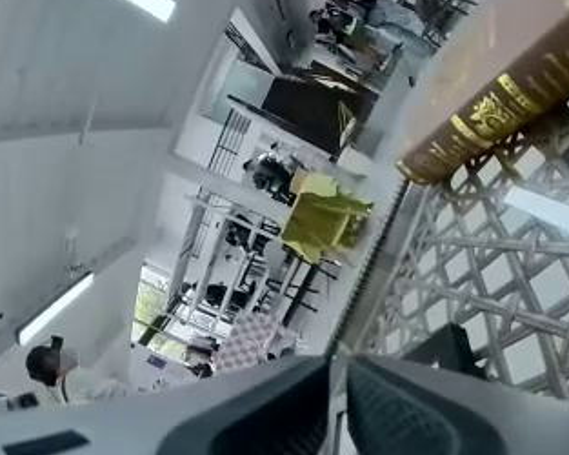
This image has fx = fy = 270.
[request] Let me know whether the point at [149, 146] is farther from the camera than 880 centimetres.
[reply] No
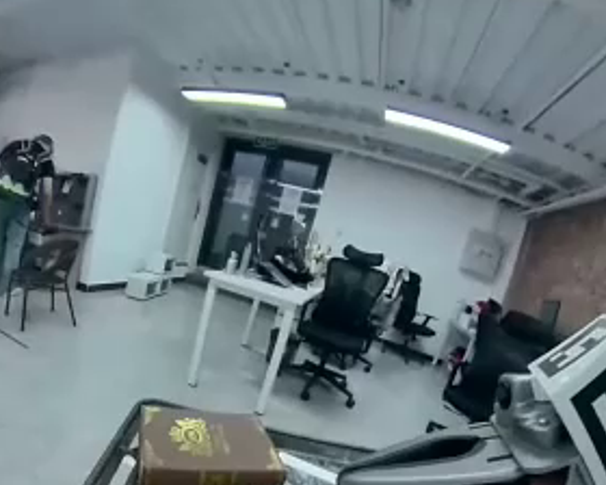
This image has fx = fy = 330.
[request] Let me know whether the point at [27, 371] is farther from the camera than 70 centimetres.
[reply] Yes
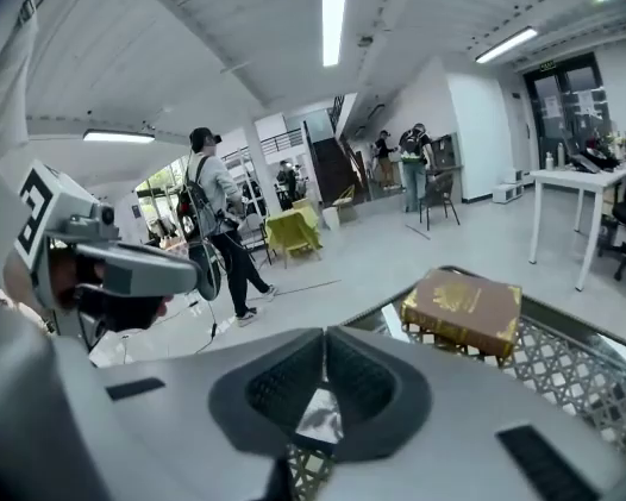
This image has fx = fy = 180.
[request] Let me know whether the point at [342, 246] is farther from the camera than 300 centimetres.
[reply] No
